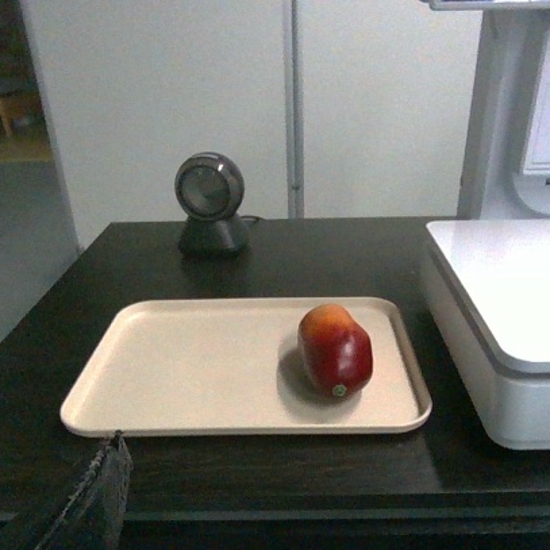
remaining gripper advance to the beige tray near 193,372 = 34 cm
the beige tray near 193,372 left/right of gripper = left
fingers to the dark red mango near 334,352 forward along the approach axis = 29 cm
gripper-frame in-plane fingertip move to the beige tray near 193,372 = 10 cm left / 22 cm down
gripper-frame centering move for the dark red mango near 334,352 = 2 cm right / 16 cm down
